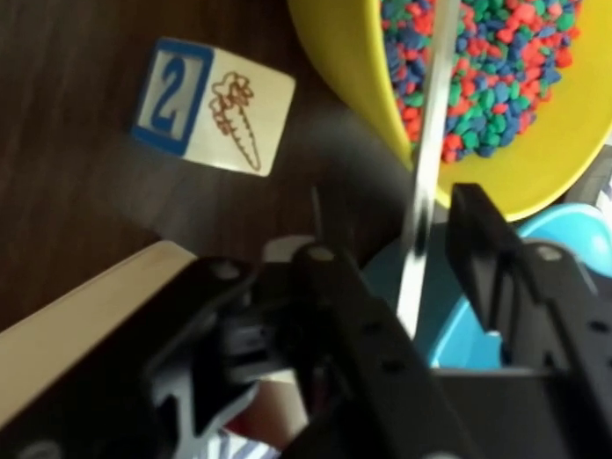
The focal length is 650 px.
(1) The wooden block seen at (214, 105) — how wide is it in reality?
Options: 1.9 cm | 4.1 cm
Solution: 4.1 cm
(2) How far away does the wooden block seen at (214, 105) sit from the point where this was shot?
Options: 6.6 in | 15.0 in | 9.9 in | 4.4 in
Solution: 6.6 in
